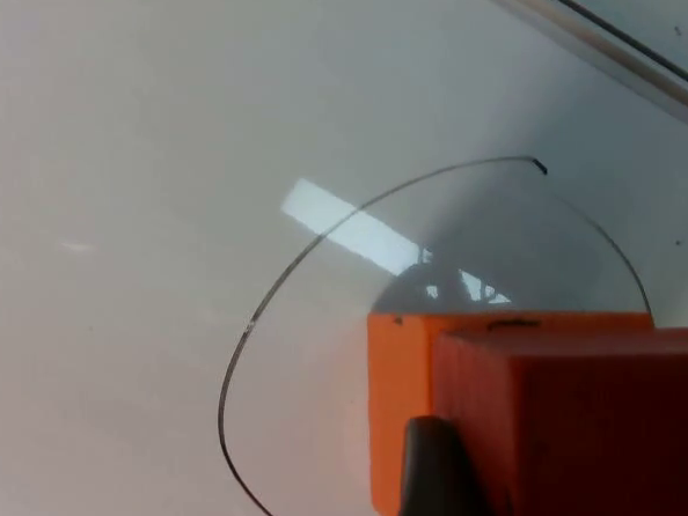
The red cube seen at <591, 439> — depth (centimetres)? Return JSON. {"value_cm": 9.3}
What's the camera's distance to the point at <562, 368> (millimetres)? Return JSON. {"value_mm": 94}
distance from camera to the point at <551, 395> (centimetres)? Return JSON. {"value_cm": 9.4}
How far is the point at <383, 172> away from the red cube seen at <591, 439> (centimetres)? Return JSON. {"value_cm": 11.0}
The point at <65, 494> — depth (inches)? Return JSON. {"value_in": 6.9}
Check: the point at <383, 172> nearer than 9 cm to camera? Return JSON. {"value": false}
